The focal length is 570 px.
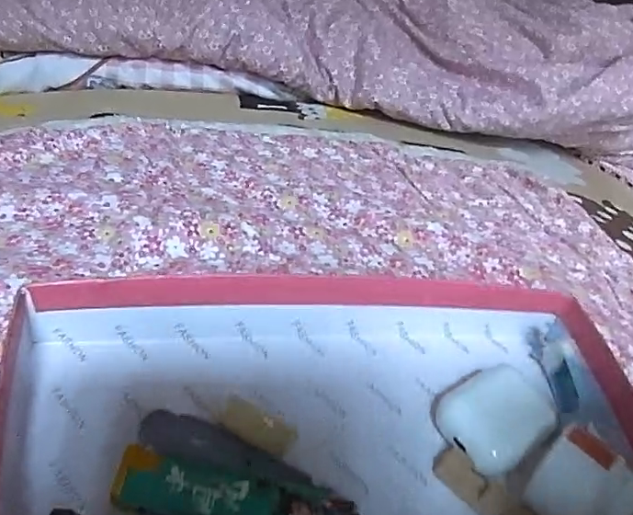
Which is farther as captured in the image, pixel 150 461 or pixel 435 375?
pixel 435 375

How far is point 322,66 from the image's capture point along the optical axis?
718mm

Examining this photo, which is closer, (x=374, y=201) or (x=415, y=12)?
(x=374, y=201)

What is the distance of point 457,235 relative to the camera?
391 millimetres

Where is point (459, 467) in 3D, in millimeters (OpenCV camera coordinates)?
(62, 83, 218)

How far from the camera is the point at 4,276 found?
0.852 ft

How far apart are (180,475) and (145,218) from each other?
0.195 meters

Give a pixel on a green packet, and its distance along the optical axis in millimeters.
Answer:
[226,501], 163 millimeters

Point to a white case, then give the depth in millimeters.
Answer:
(497, 414), 232 millimeters

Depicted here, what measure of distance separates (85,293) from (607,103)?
0.698 m

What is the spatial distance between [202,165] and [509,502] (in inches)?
13.45

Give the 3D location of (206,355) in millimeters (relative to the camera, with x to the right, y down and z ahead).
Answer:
(-48, 43, 242)

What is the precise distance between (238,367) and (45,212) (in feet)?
0.602

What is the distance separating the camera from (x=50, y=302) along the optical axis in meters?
0.218

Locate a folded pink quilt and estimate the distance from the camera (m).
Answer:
(272, 28), 0.693 m

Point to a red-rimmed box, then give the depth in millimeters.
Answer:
(299,294), 256 millimeters

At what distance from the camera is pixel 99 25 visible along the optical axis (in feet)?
2.063

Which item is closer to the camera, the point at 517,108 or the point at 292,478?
the point at 292,478

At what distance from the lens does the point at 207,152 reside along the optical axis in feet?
1.520

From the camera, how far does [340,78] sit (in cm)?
72.1

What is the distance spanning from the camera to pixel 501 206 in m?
0.513
